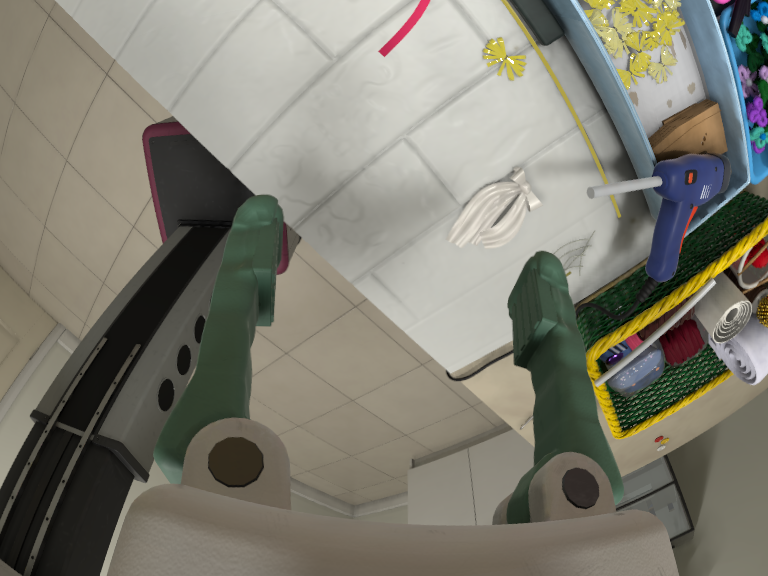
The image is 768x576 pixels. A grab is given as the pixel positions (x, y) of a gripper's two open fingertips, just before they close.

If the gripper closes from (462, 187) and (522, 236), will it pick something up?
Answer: Yes

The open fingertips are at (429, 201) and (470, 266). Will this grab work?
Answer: No

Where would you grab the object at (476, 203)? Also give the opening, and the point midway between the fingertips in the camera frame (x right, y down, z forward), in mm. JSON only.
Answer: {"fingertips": [[468, 186], [522, 232]], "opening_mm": 67, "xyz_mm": [96, -66, 300]}

